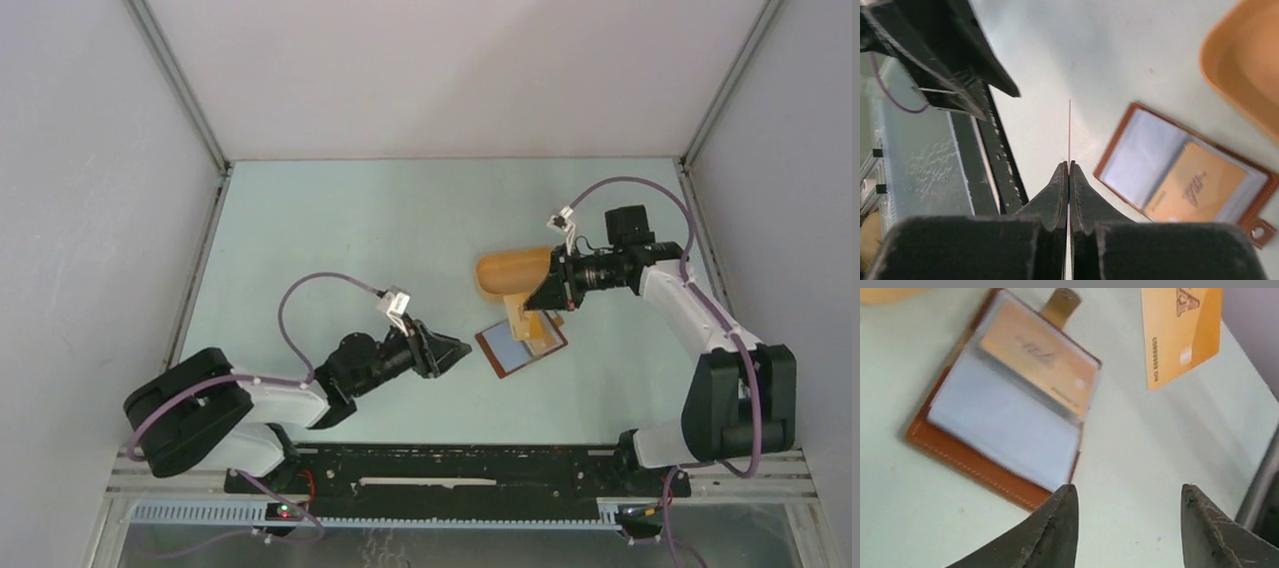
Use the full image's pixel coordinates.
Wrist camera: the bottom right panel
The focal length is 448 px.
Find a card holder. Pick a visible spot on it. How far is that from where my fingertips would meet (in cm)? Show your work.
Where the fingertips would meet: at (1129, 494), depth ~ 14.9 cm
Card holder: at (963, 450), depth ~ 25.1 cm
Ahead = object depth - fingertip depth = 25.1 - 14.9 = 10.2 cm
Right of the fingertips ~ -9.4 cm
Down from the fingertips ~ -1.2 cm
Straight-line distance = sqrt(ahead**2 + right**2 + down**2) = sqrt(10.2**2 + (-9.4)**2 + (-1.2)**2) = 13.9 cm
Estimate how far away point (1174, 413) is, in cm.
44.0
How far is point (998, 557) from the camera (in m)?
0.086
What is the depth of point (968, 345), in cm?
28.7
